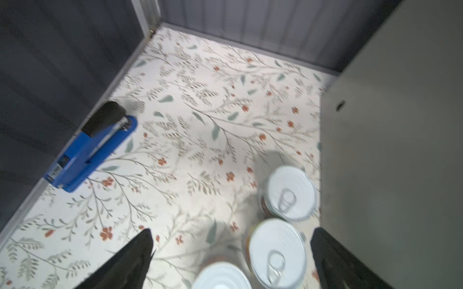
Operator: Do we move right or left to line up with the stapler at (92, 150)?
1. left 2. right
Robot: 1
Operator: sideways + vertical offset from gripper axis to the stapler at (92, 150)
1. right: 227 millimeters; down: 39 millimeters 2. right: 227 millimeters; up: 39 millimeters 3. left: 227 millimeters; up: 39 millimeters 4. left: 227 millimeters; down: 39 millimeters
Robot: 4
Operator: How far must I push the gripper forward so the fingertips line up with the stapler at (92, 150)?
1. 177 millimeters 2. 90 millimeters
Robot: 1
